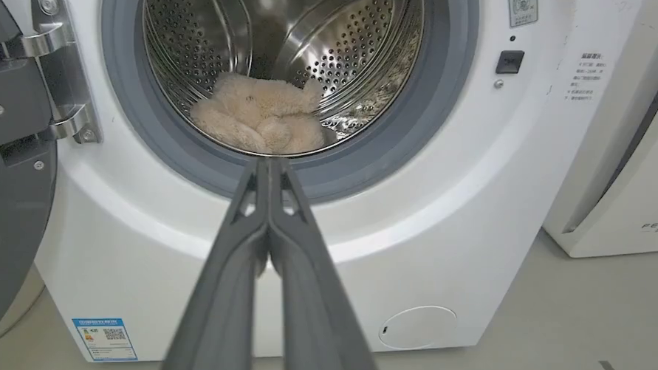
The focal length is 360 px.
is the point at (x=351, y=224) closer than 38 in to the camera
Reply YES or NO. YES
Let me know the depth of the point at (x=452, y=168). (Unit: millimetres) 435 mm
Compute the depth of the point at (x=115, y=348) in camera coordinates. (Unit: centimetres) 52.0 cm
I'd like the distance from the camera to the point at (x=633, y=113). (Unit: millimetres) 676 mm
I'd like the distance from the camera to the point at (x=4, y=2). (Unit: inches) 9.3 in
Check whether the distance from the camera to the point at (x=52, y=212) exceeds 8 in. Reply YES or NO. YES
